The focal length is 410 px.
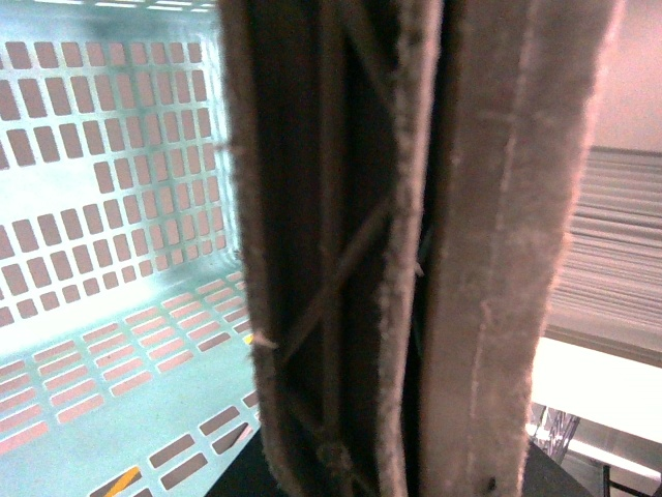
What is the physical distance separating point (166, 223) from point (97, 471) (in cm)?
17.6

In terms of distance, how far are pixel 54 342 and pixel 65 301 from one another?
0.095 feet

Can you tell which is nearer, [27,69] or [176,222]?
[27,69]

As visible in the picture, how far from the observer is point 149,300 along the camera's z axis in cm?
33.0

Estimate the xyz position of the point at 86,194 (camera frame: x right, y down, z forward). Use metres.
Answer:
(-0.167, -0.041, 0.280)

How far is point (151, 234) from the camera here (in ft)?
1.051

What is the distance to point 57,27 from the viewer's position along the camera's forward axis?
24.0cm

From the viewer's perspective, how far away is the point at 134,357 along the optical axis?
28.5 centimetres

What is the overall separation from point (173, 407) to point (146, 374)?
3.6cm

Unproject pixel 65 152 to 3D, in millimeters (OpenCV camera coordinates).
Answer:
(-171, -66, 264)

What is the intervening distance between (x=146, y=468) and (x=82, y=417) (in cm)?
5.8

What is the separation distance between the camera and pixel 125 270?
31.7 centimetres

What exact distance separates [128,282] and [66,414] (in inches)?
4.17

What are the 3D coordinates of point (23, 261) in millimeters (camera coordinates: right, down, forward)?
(-202, 5, 269)

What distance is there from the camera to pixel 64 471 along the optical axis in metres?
0.218

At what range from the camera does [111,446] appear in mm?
230

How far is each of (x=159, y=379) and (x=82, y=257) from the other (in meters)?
0.106

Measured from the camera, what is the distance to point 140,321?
12.29 inches

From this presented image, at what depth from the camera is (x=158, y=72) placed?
281 mm
